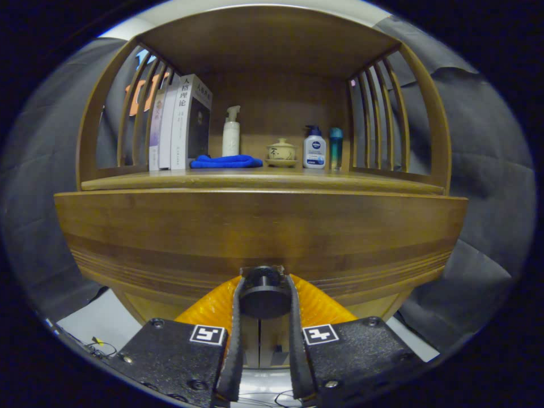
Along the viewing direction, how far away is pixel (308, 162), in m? Roughly 0.464m.
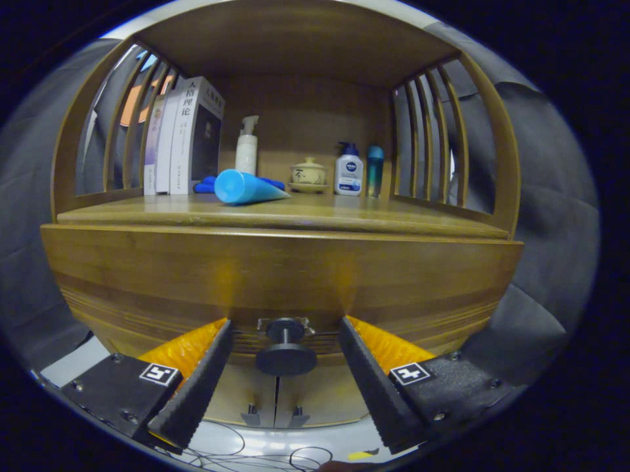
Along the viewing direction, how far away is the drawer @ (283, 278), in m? Roughly 0.125m.
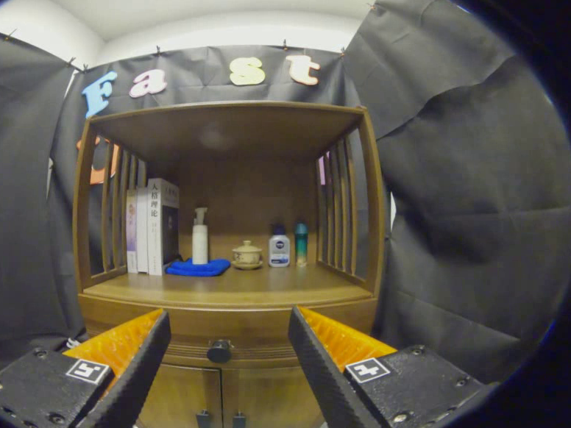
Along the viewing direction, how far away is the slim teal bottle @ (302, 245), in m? Roughly 0.689m.
